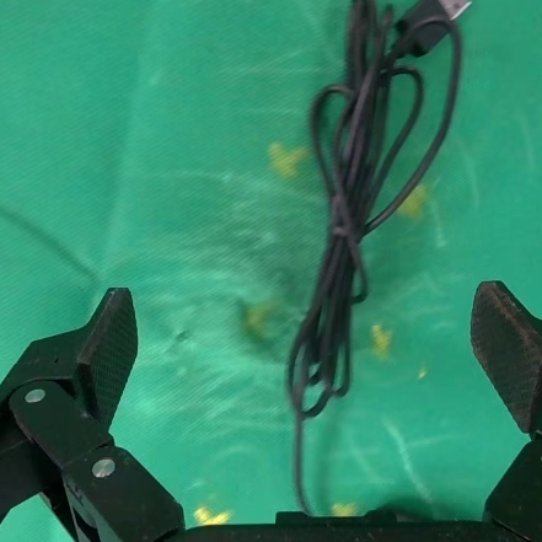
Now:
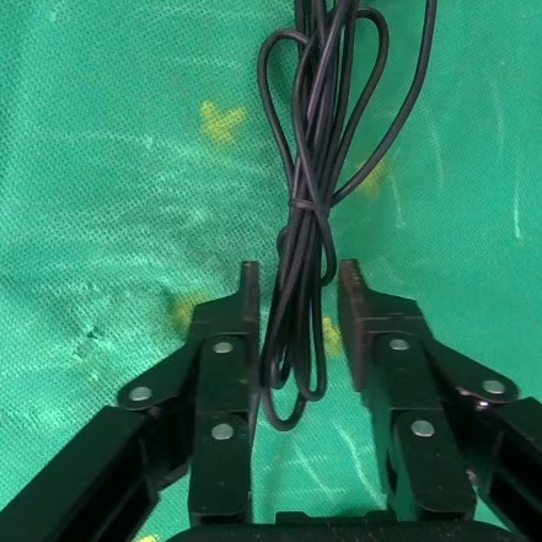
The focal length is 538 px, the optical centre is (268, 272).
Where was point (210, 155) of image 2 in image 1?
[278, 187]
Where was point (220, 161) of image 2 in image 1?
[286, 192]
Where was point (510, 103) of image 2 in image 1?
[539, 135]
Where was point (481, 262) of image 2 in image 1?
[515, 276]
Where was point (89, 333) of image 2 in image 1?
[178, 336]
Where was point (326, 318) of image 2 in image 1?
[375, 326]
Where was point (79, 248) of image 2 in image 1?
[171, 266]
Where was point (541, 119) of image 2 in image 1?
out of view
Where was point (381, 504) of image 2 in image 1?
[427, 496]
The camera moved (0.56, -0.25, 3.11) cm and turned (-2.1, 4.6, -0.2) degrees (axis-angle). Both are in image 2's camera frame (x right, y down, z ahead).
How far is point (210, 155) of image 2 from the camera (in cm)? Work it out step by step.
In image 1: (278, 187)
Lens distortion: small
With the camera's turn undone = (278, 187) rotated by (2.1, -4.6, 0.2) degrees = (235, 166)
Parallax in x = 235 − 210 = 25 px
Pixels from centre = 235 − 268 = -33 px
Depth = (focal length × move right − pixels from centre × move ahead) ÷ parallax = (538 × 0.56 − (-33) × 3.11) ÷ 25 = (301.28 − (-102.63)) ÷ 25 = 403.91 ÷ 25 = 16.2 cm
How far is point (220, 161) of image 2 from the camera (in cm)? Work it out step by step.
In image 1: (286, 192)
Lens distortion: small
With the camera's turn undone = (286, 192) rotated by (2.1, -4.6, 0.2) degrees = (243, 172)
Parallax in x = 243 − 220 = 23 px
Pixels from centre = 243 − 268 = -25 px
Depth = (focal length × move right − pixels from centre × move ahead) ÷ parallax = (538 × 0.56 − (-25) × 3.11) ÷ 23 = (301.28 − (-77.75)) ÷ 23 = 379.03 ÷ 23 = 16.5 cm
